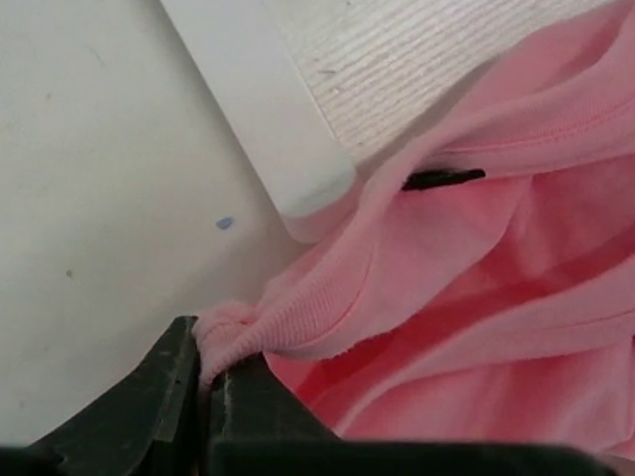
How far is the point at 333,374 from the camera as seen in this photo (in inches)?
7.85

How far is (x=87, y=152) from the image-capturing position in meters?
0.233

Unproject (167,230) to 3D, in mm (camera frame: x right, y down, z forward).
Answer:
(-55, -3, 238)

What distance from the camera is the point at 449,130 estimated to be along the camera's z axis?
0.547 feet

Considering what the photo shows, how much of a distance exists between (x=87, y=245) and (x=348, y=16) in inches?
4.87

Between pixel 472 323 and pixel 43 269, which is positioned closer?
pixel 472 323

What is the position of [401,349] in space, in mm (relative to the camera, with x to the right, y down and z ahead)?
(24, 32, 196)

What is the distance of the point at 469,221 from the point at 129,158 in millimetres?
120

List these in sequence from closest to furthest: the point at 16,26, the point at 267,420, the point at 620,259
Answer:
1. the point at 267,420
2. the point at 620,259
3. the point at 16,26

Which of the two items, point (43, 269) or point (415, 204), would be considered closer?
point (415, 204)

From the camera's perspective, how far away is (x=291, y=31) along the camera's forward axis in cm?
23.4

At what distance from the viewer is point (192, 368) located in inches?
4.25

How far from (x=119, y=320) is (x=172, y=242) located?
0.117 ft

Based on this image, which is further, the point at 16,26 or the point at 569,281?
the point at 16,26

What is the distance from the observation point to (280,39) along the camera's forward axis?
0.710 ft

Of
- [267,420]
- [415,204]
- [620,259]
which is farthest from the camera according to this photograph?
[620,259]

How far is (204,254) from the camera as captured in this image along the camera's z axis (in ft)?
0.787

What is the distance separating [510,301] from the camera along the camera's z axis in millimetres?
200

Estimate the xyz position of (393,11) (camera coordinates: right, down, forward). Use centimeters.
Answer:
(2.5, -7.8, 23.6)

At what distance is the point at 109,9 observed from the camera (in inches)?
8.99

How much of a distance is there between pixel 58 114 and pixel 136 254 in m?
0.058

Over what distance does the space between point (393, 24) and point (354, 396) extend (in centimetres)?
12.8

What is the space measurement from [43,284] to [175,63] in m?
0.095
